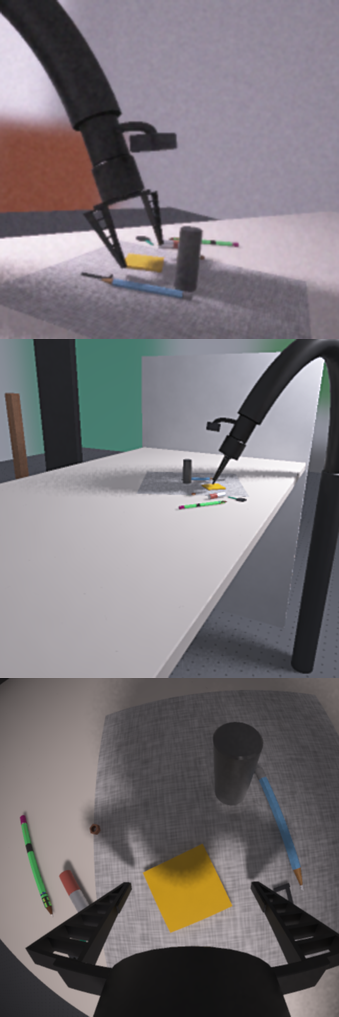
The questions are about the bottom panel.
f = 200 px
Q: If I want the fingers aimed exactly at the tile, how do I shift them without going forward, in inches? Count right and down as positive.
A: -0.1, 0.3
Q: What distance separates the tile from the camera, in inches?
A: 6.2
